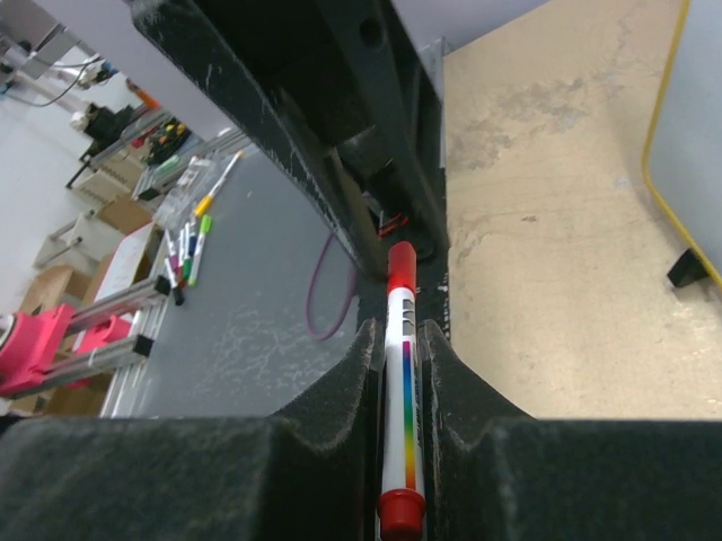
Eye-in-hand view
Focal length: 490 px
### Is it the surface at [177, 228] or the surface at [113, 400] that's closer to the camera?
the surface at [113, 400]

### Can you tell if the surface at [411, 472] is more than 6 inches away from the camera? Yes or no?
no

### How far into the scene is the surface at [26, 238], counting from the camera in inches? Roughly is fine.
103 inches

